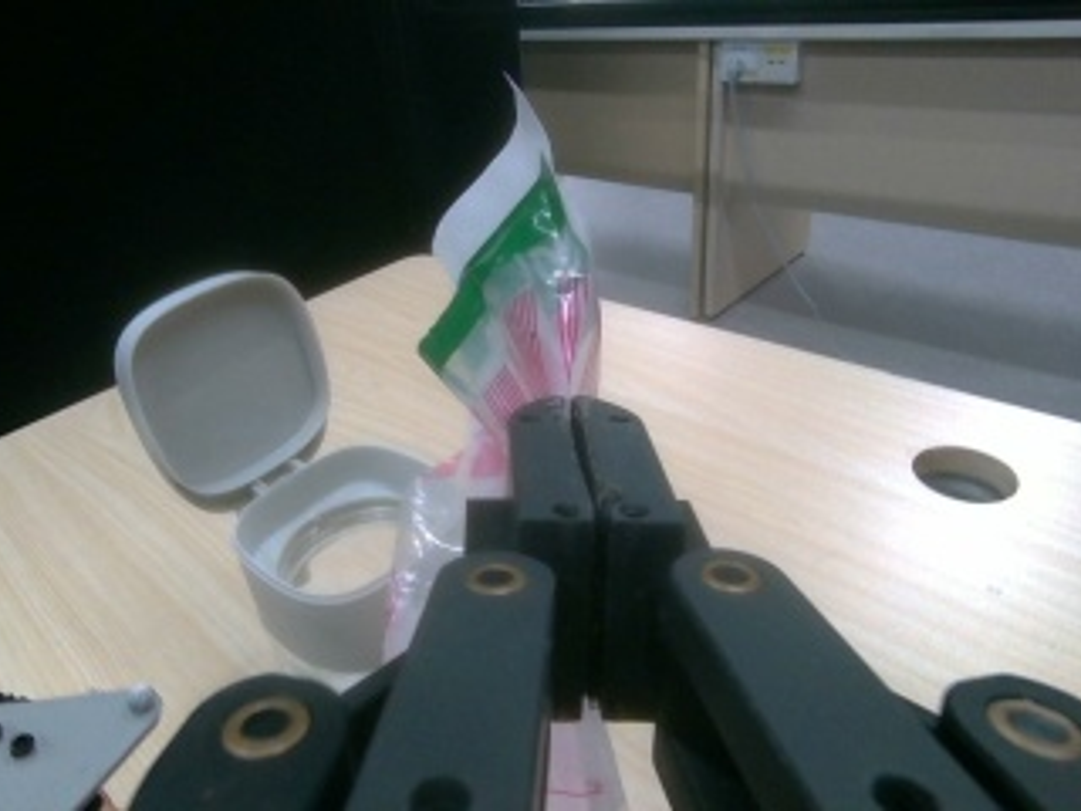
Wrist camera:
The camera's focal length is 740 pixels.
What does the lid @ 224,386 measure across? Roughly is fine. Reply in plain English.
I'd put it at 8 cm.

